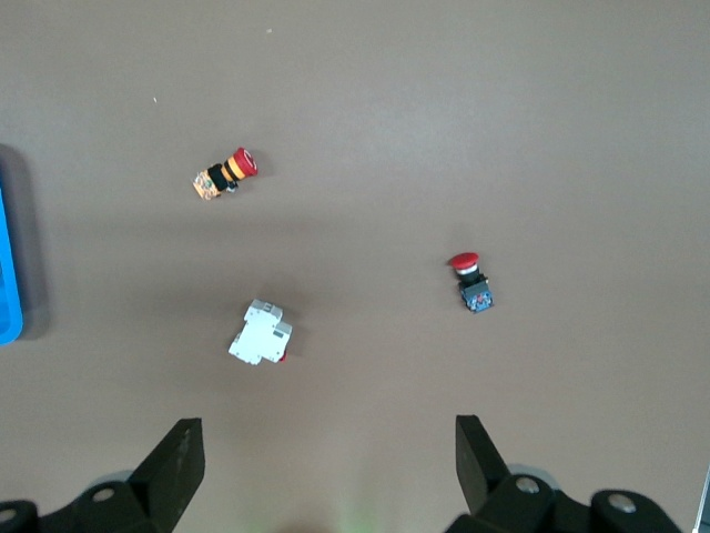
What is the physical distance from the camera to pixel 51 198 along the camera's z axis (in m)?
0.558

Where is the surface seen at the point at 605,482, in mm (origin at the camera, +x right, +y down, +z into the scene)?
(397, 343, 681)

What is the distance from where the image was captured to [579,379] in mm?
640

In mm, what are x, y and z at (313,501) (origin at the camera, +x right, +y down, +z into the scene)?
(-70, 367, 671)

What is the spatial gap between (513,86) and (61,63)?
22.18 inches

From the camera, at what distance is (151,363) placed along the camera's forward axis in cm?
61.3

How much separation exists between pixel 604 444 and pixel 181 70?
81.1cm

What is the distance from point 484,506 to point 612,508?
2.8cm

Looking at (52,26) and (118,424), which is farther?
(118,424)

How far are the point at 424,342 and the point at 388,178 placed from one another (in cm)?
23.8

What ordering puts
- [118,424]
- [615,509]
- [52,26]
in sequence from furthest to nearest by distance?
[118,424] → [52,26] → [615,509]

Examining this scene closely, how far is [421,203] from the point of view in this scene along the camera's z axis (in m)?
0.576

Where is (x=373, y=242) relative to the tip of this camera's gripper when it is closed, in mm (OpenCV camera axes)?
(32, -95, 422)

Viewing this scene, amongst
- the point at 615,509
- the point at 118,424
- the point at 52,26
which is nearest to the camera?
the point at 615,509

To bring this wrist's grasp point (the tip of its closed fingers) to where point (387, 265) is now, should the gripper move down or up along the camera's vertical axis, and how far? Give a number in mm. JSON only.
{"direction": "up", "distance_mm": 63}

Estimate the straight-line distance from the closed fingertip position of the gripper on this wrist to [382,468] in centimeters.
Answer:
56.0

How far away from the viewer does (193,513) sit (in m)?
0.669

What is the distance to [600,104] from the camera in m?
0.554

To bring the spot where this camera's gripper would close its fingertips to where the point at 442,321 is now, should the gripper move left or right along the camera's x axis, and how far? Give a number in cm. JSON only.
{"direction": "right", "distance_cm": 13.1}

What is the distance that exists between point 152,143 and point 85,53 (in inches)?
5.01

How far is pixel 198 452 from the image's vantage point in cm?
14.7

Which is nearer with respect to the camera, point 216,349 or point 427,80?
point 427,80

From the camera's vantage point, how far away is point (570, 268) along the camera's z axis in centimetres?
60.1

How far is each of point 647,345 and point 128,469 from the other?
803 millimetres

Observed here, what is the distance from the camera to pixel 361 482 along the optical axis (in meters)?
0.667

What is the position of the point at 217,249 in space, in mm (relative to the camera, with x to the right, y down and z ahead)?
(-189, -26, 580)

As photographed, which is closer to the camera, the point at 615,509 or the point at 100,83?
the point at 615,509
